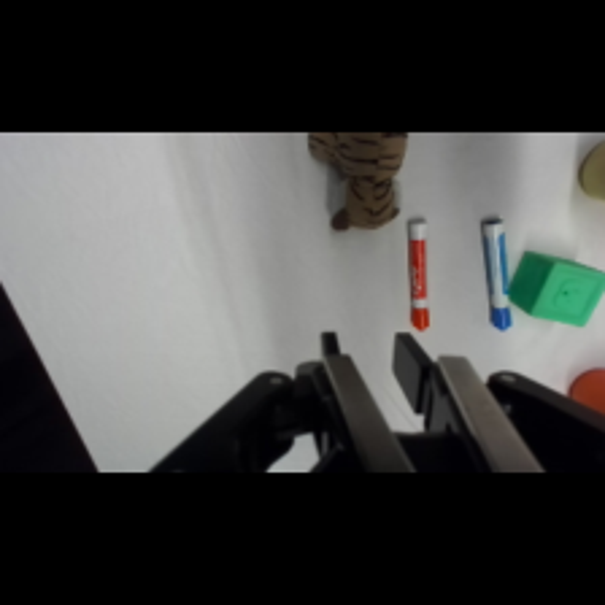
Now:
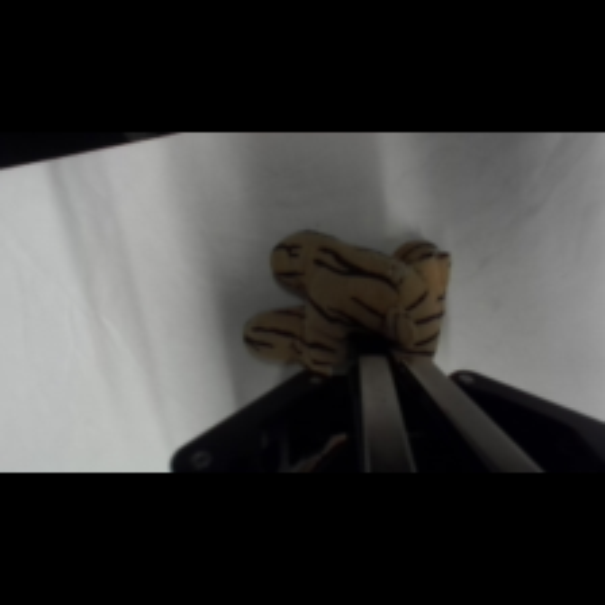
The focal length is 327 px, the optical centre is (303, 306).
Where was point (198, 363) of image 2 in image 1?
[284, 158]
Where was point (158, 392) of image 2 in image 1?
[260, 177]
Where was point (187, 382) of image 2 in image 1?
[277, 170]
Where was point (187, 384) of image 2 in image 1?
[277, 172]
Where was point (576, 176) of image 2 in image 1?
out of view
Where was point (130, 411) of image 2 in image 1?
[245, 189]
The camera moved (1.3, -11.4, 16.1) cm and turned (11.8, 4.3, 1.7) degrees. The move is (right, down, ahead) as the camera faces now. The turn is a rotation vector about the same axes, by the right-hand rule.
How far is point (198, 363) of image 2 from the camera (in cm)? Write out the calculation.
Match in image 1: (284, 158)
Lens distortion: small
Without the rotation = (284, 158) rotated by (-11.8, -4.3, -1.7) degrees = (258, 233)
Parallax in y = 233 − 363 = -130 px
Pixels from centre = 233 − 306 = -73 px
Depth = (focal length × move down − pixels from centre × move ahead) / parallax = (327 × (-11.4) − (-73) × 16.1) / (-130) = (-3727.8 − (-1175.3)) / (-130) = -2552.5 / (-130) = 19.6 cm
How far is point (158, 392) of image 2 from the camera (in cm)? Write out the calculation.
Match in image 1: (260, 177)
Lens distortion: small
Without the rotation = (260, 177) rotated by (-11.8, -4.3, -1.7) degrees = (235, 250)
Parallax in y = 250 − 392 = -142 px
Pixels from centre = 250 − 306 = -56 px
Depth = (focal length × move down − pixels from centre × move ahead) / parallax = (327 × (-11.4) − (-56) × 16.1) / (-142) = (-3727.8 − (-901.6)) / (-142) = -2826.2 / (-142) = 19.9 cm
